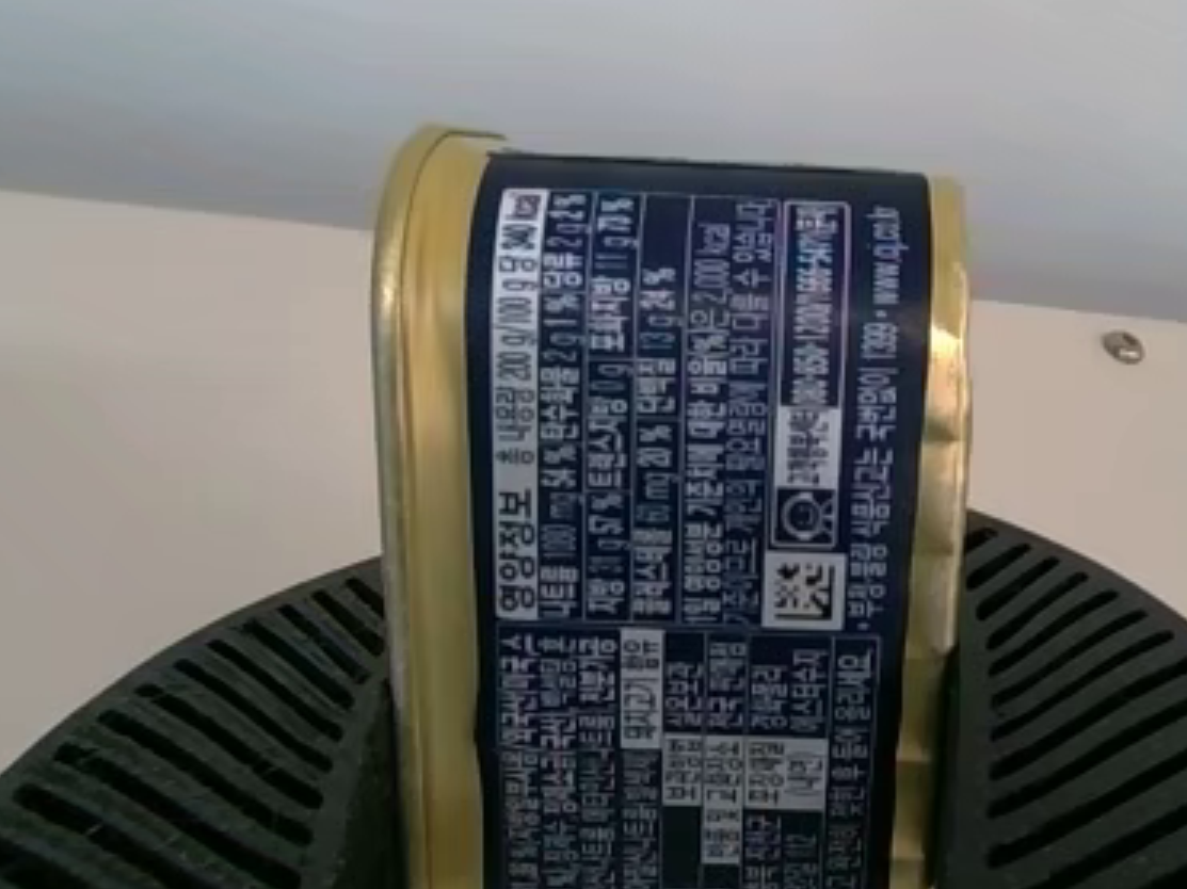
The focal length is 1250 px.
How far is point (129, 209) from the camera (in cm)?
28.7
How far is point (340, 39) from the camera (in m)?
0.322
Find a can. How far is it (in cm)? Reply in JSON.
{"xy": [673, 382], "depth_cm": 9.8}
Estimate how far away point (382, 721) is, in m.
0.106
